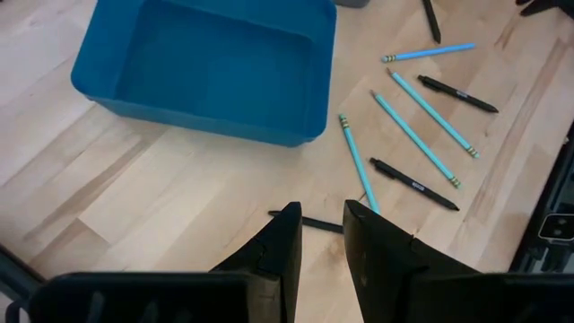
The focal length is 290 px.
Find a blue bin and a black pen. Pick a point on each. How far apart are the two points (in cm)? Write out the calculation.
Blue bin: pixel (210, 65), depth ≈ 37.5 cm
Black pen: pixel (386, 170), depth ≈ 38.9 cm
Offset in the image plane ≈ 26.8 cm
Depth offset = 38.9 - 37.5 = 1.4 cm
Distance = √(offset in the image plane² + depth offset²) = √(26.8² + 1.4²) = 26.8 cm
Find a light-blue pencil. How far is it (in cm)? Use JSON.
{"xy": [360, 166], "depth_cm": 38.5}
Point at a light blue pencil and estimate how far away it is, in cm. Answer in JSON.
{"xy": [449, 175], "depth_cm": 41.1}
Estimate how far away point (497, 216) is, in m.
0.419
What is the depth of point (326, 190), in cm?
37.1
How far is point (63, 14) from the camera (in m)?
0.347
